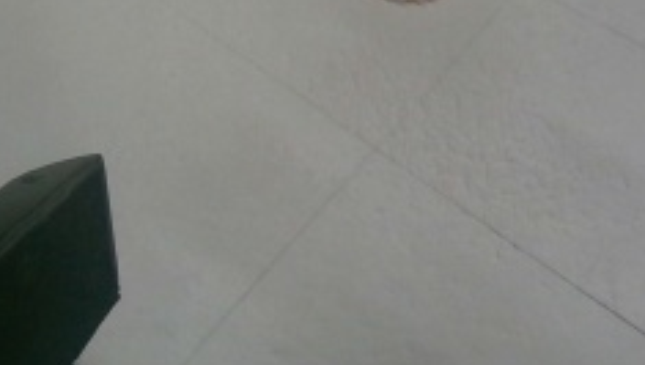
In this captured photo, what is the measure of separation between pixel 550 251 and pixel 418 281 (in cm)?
4.1

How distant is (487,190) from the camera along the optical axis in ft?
0.624

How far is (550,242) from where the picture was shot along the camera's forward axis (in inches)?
7.14

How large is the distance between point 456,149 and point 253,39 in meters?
0.087

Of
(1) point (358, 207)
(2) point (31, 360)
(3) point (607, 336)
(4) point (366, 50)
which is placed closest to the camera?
(2) point (31, 360)

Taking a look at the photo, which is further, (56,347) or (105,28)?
(105,28)

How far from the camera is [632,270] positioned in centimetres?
17.5

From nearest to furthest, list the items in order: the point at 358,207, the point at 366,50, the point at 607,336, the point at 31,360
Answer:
the point at 31,360
the point at 607,336
the point at 358,207
the point at 366,50

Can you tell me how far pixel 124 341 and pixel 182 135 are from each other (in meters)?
0.069

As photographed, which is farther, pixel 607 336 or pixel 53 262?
pixel 607 336

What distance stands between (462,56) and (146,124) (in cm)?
11.5

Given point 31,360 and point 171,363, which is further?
point 171,363

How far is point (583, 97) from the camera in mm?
201

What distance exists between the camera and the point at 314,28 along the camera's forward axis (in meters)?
0.224

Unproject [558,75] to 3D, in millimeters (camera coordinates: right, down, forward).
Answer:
(84, -38, 205)

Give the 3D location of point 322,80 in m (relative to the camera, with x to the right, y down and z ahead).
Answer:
(0.000, -0.037, 0.213)

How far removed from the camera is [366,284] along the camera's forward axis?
0.596 ft

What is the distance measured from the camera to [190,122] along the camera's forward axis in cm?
21.2

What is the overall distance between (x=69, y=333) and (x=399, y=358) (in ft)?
0.364

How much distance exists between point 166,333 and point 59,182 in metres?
0.110

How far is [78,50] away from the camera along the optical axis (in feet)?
0.753

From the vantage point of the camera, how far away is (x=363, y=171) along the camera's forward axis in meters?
0.197

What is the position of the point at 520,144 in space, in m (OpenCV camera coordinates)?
(0.066, -0.013, 0.196)
